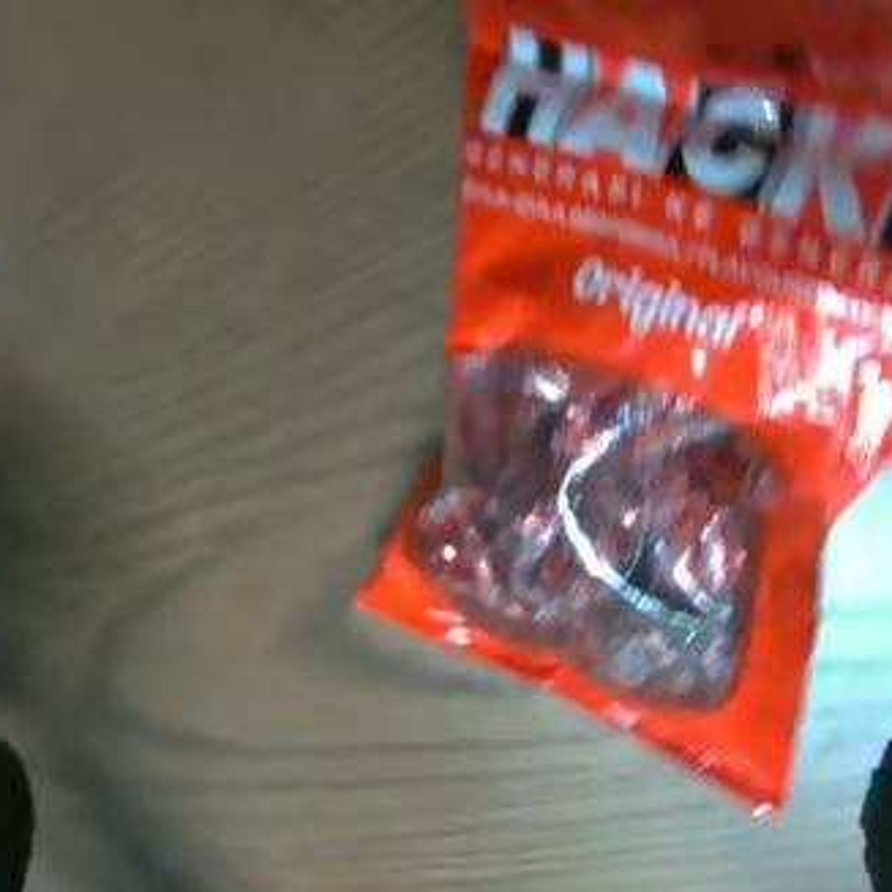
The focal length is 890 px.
Q1. Can you tell me whether the gripper should move up or down in the image to get closer to the red packet?
A1. up

Q2. For the gripper to distance itself from the red packet, does it need to move left or right?
A2. left

